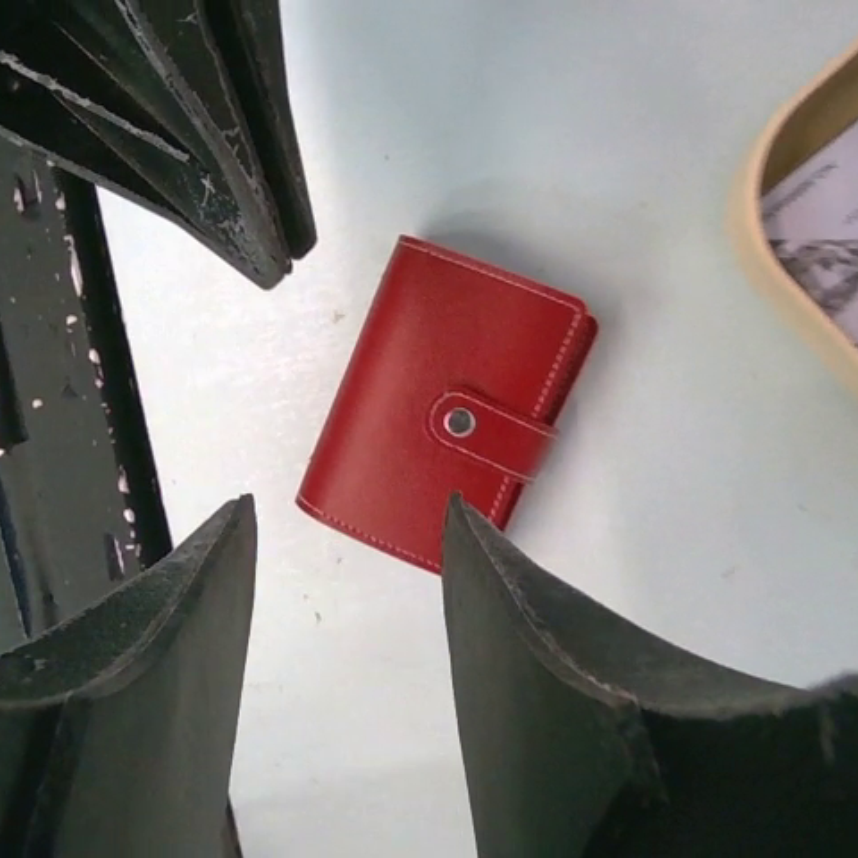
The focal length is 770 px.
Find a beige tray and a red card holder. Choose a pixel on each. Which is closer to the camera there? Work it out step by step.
Beige tray: at (830, 108), depth ~ 22.6 cm
Red card holder: at (478, 338), depth ~ 25.5 cm
Comparison: 22.6 < 25.5
Closer: beige tray
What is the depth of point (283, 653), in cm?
31.3
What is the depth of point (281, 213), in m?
0.19
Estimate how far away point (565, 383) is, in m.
0.26
